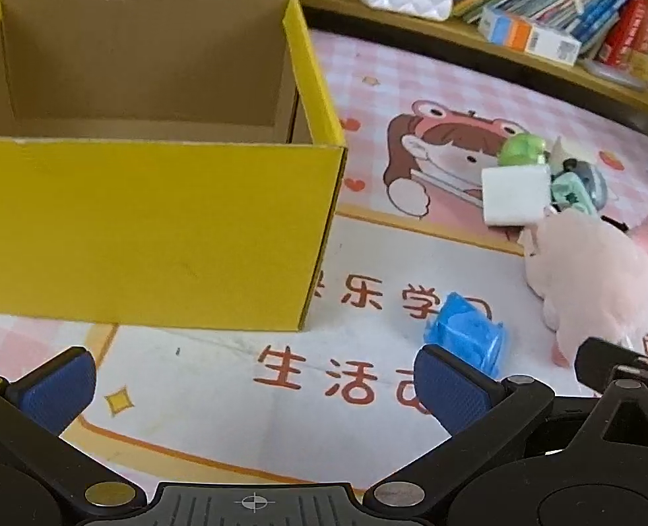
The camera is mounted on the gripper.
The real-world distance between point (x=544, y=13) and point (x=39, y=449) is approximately 0.77 metres.
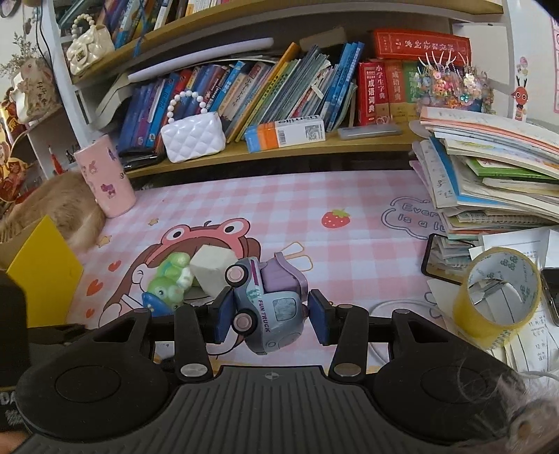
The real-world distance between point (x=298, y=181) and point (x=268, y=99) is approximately 0.18 metres.
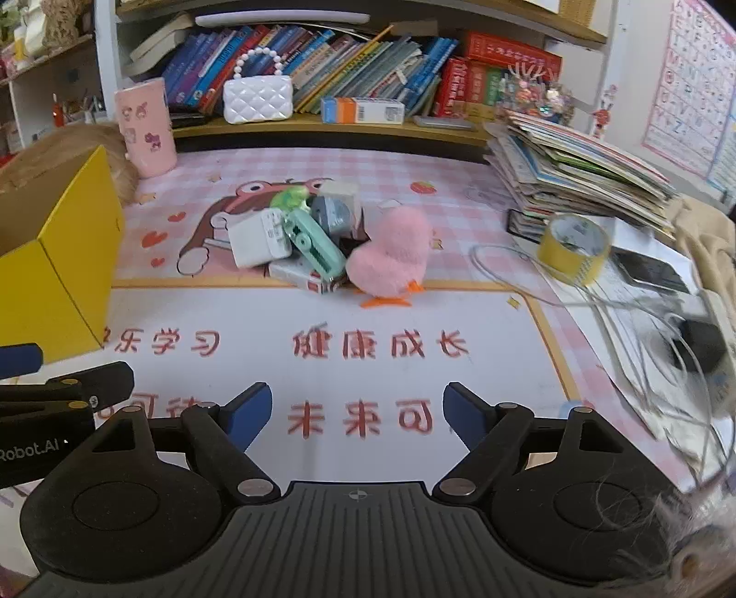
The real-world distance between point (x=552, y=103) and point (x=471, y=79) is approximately 0.17 metres.
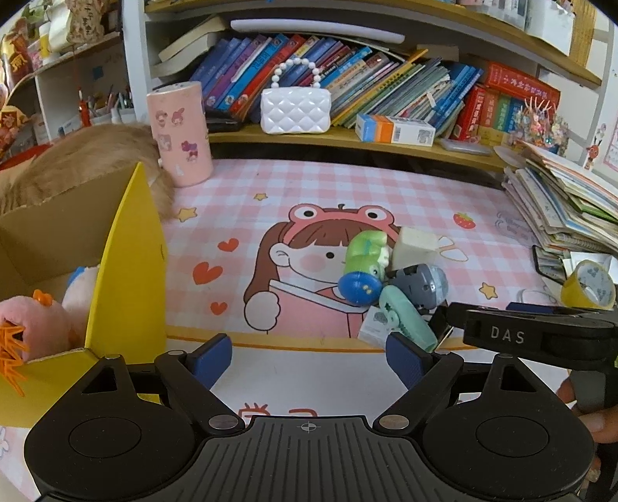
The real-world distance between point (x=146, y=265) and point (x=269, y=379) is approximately 0.14 metres.
